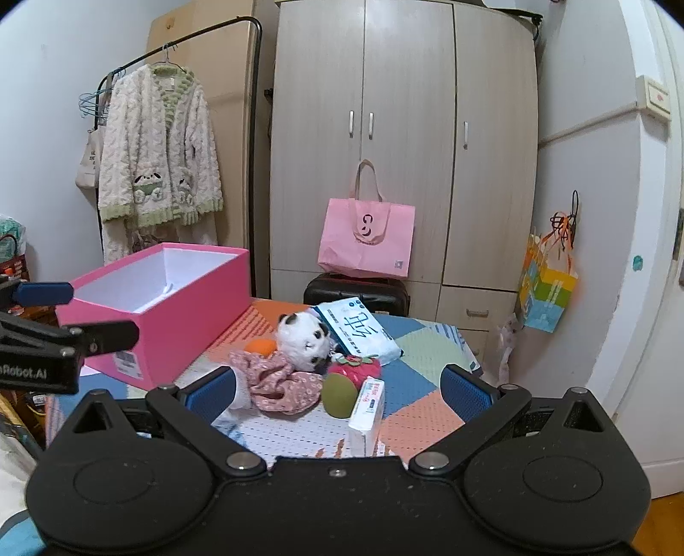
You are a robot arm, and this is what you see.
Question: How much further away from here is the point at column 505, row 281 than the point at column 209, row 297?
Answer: 0.746 m.

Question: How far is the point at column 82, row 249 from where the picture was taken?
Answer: 1.251 m.

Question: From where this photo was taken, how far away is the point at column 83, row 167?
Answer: 1.092 m.

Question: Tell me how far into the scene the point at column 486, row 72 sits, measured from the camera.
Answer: 0.891 m.

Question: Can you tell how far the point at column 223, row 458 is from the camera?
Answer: 0.054 m.

